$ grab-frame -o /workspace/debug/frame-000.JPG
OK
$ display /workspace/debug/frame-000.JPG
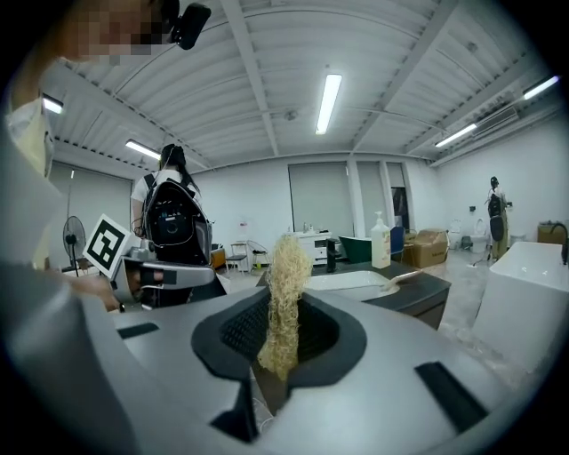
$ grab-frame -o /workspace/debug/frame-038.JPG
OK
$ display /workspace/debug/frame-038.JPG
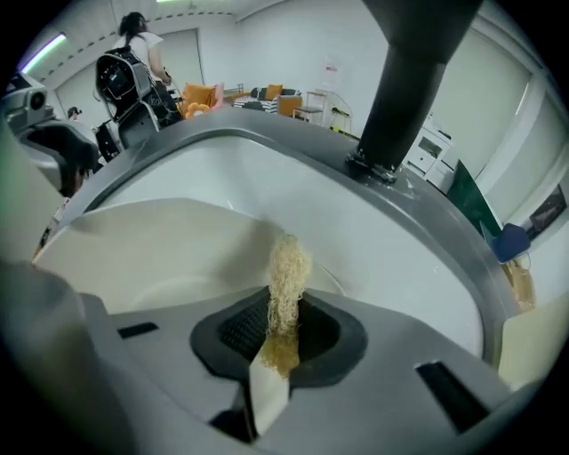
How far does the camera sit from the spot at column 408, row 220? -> Its depth is about 0.09m.
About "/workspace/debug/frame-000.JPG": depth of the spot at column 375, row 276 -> Depth: 0.57m.
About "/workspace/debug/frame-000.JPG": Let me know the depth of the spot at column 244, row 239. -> Looks like 3.18m.
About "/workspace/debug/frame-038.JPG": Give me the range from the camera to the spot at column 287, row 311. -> Depth: 0.09m.
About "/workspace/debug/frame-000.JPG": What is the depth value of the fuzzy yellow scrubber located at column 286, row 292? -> The depth is 0.09m.
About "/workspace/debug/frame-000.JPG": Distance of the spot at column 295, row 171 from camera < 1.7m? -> Nope.
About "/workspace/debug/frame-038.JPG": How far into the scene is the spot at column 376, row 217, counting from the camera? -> 0.10m from the camera.
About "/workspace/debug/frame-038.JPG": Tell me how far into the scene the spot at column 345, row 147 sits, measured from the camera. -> 0.15m, roughly.
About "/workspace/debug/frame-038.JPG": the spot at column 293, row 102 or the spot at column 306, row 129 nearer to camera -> The spot at column 306, row 129 is the nearer one.
